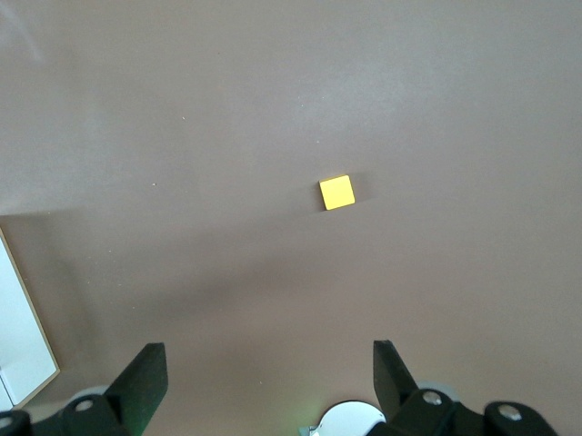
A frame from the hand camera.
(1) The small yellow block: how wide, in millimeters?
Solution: 53 mm.
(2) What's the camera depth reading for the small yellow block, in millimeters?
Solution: 613 mm.
